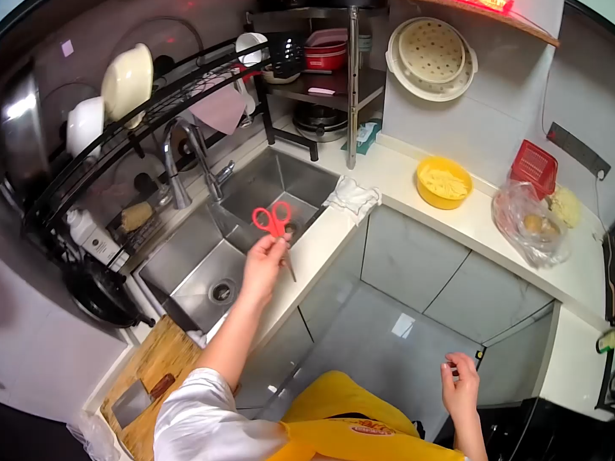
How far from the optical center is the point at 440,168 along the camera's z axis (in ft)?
2.788

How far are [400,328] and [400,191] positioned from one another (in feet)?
2.778

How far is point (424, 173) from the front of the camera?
85.4cm

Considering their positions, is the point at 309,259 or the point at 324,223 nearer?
the point at 309,259

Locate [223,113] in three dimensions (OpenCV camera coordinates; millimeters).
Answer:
(-294, -402, 809)

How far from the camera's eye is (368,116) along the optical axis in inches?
45.40

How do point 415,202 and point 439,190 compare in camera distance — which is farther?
point 415,202

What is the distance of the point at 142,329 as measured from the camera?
0.658m

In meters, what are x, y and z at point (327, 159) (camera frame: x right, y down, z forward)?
(0.082, -0.294, 1.052)

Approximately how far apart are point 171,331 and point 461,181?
1.043 metres

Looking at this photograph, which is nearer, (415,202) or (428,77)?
(428,77)

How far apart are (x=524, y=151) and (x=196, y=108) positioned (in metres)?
1.334

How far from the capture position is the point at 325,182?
4.742 feet

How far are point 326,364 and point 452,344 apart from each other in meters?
0.761

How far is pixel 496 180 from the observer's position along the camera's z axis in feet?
2.544

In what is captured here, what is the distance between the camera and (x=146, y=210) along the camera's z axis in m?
0.687

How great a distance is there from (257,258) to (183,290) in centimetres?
71.6

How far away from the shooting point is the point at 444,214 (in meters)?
1.041

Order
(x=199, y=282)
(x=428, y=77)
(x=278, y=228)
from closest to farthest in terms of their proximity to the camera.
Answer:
(x=278, y=228) < (x=428, y=77) < (x=199, y=282)

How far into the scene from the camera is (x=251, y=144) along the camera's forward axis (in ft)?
3.523

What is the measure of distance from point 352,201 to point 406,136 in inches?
14.35

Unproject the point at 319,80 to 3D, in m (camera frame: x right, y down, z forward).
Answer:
(0.041, -0.600, 0.922)

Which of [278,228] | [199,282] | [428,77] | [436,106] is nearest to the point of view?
[278,228]
